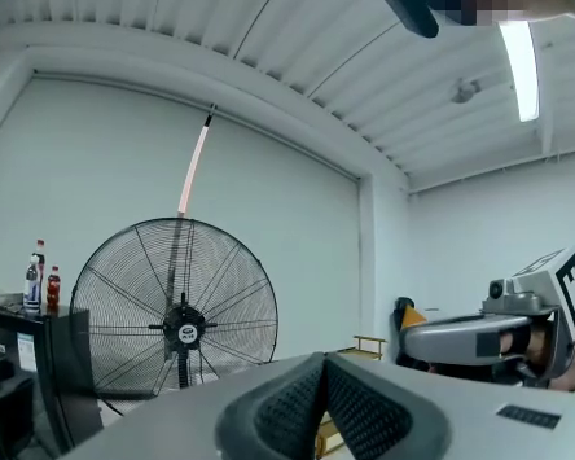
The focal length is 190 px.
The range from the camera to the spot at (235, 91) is 136.5 cm.
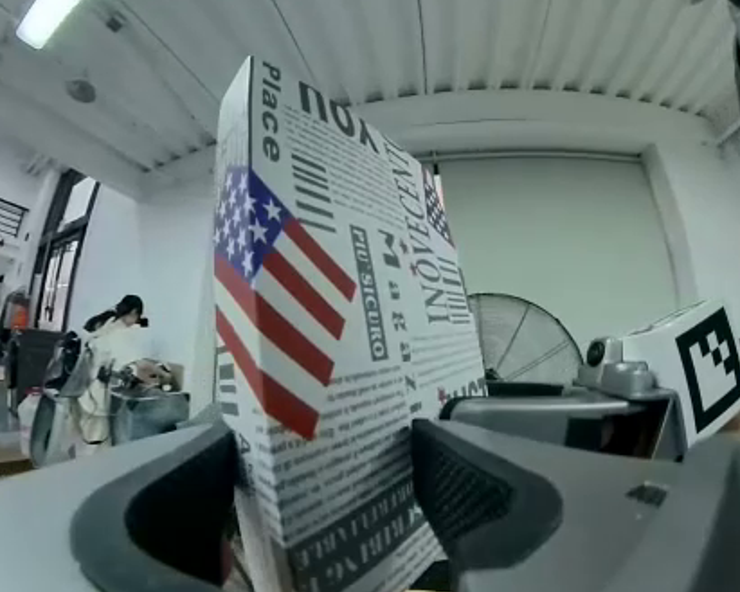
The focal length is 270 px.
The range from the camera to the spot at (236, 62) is 119.0 cm.
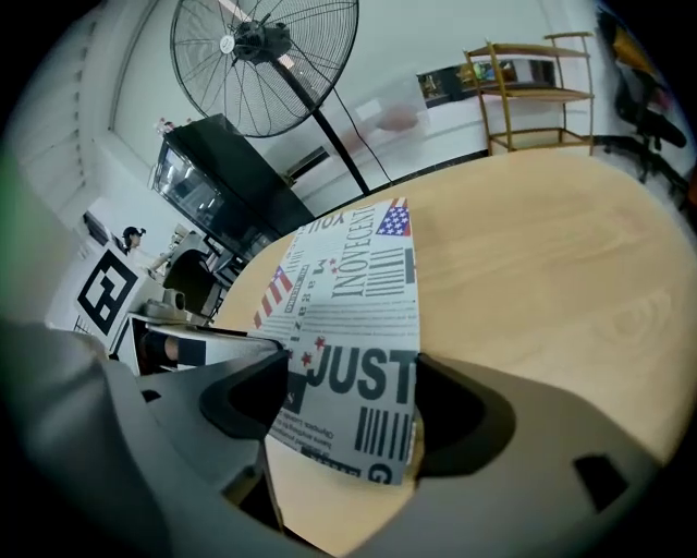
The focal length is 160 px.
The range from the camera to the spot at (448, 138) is 71.2 cm.
